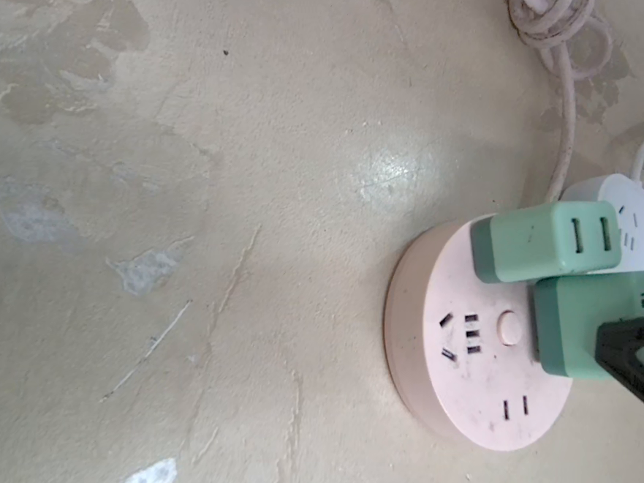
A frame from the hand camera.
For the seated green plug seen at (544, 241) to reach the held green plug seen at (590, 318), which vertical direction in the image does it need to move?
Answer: Down.
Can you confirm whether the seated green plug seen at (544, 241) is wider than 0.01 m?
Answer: Yes.
